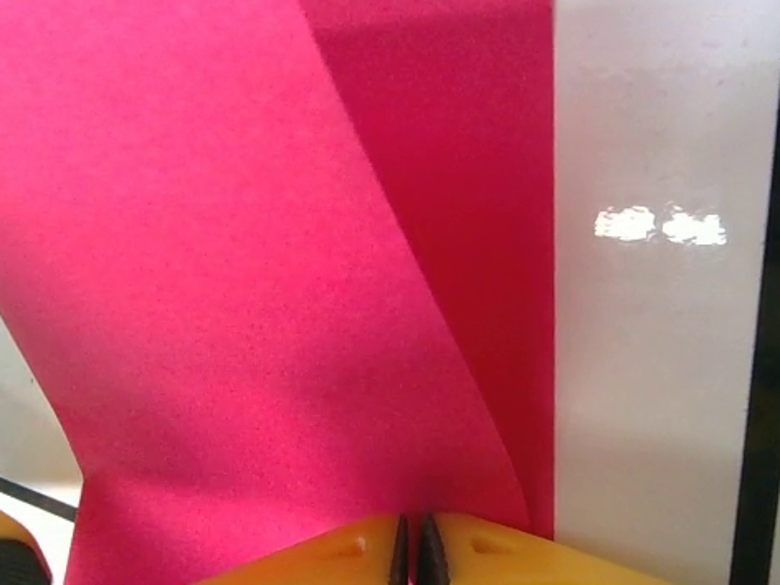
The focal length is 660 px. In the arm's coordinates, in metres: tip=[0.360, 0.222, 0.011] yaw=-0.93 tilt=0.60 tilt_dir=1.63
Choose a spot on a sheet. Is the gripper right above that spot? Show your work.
Sheet: at (210, 232)
Where the gripper would land: (420, 545)
Error right in the picture ≈ -0.028 m
Error up in the picture ≈ 0.045 m
Picture right, in the arm's axes = (cos(yaw), sin(yaw)) = (cos(-0.93), sin(-0.93)) = (0.598, -0.802)
Picture up, in the arm's axes = (-sin(yaw), cos(yaw)) = (0.802, 0.598)
Move = error right · picture right + error up · picture up = -0.028 · (0.598, -0.802) + 0.045 · (0.802, 0.598) = (0.019, 0.049) m
Target = tip + move = (0.360, 0.222) + (0.019, 0.049) = (0.379, 0.271) m
Length of the move = √(0.019² + 0.049²) = 0.053 m
Lined up (within 0.02 m)? 0.053 ≥ 0.02, so no
